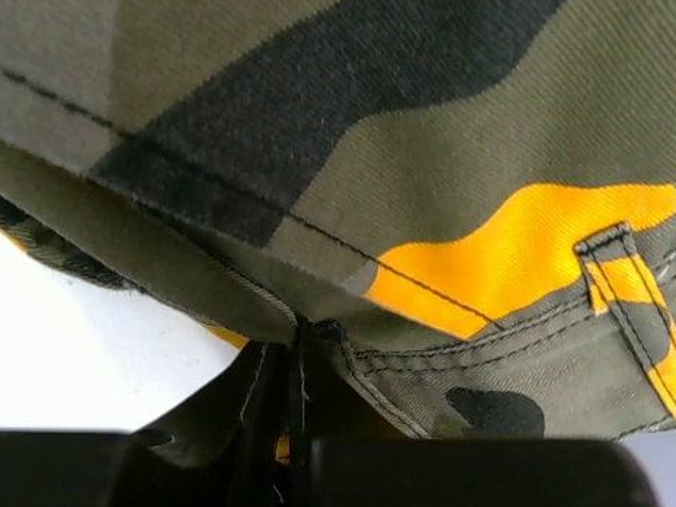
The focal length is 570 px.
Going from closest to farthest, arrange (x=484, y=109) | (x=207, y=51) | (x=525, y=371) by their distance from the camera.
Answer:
1. (x=207, y=51)
2. (x=484, y=109)
3. (x=525, y=371)

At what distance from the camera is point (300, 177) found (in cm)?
8.1

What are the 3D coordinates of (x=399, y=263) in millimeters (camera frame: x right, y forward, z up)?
(11, 101, -2)

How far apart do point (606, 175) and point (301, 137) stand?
5.7 cm

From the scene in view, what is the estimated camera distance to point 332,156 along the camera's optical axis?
3.23 inches

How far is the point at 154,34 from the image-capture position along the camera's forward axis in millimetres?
62

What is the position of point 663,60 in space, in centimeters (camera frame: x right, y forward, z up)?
(4.8, 8.6, 2.8)

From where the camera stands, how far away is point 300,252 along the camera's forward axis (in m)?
0.088

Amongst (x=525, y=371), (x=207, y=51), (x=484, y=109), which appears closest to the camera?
(x=207, y=51)

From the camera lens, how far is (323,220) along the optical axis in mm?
88

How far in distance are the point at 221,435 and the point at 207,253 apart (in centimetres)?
4.7

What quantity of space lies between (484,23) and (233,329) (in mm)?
75

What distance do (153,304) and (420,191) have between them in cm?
8.5

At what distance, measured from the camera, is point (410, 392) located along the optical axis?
0.455 feet

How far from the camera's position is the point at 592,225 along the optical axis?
0.363ft

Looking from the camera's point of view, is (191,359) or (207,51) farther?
(191,359)

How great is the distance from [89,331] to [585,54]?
0.433 feet

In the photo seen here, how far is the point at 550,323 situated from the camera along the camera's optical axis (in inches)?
4.96

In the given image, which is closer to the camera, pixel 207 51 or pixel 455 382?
pixel 207 51

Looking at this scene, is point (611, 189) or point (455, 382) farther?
point (455, 382)

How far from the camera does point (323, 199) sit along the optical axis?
85 mm

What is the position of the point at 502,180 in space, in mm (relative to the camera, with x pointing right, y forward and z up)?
(28, 99, 12)

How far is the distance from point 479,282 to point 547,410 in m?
0.048
